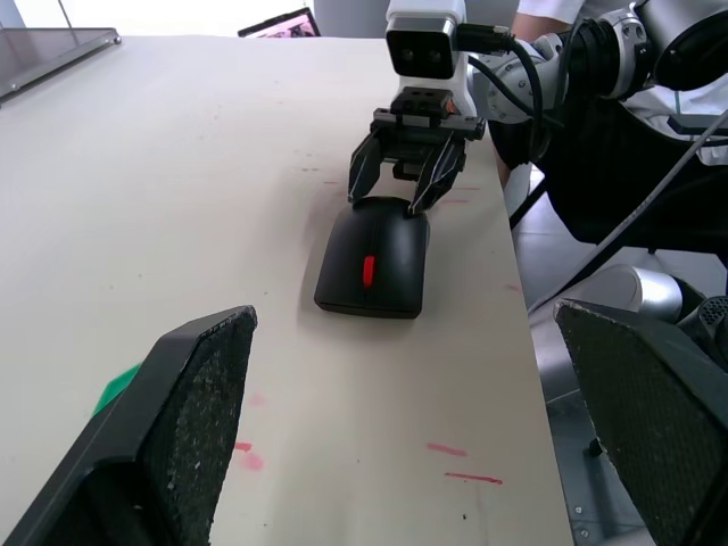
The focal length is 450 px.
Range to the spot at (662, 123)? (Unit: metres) 0.788
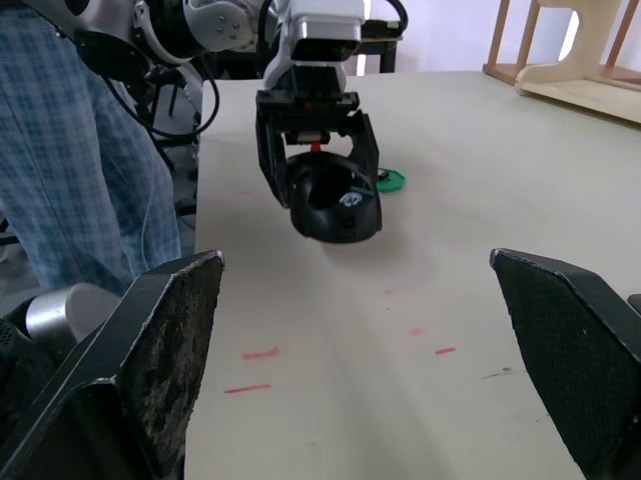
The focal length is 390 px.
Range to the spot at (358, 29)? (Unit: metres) 0.248
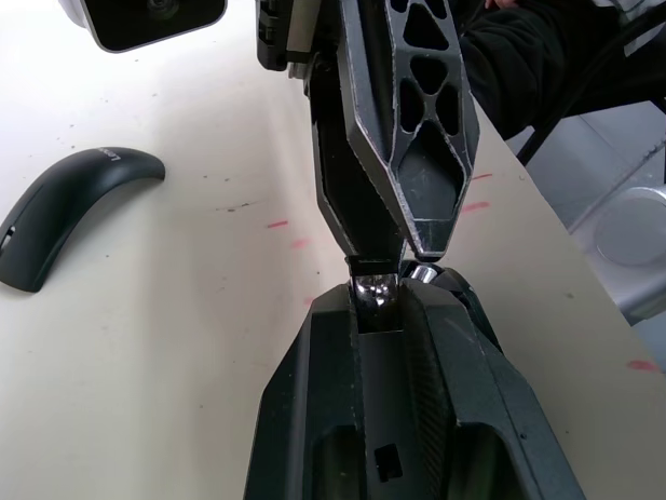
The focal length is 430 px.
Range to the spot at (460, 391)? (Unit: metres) 0.062
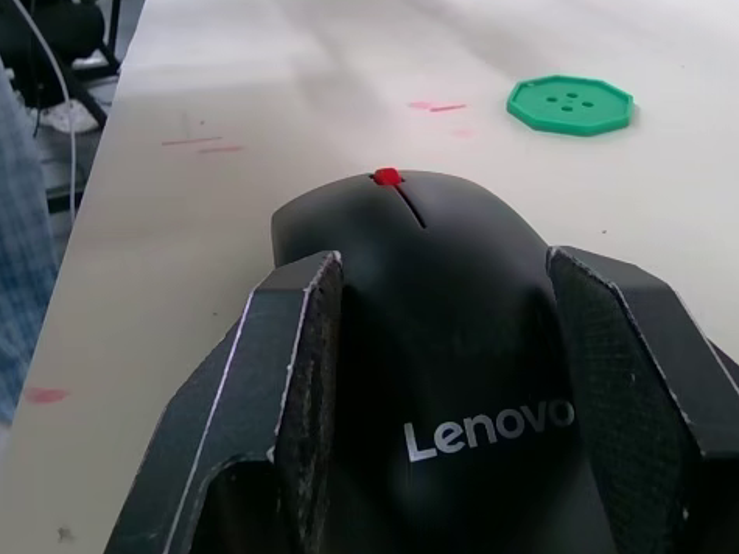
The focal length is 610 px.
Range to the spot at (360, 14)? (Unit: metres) 0.316
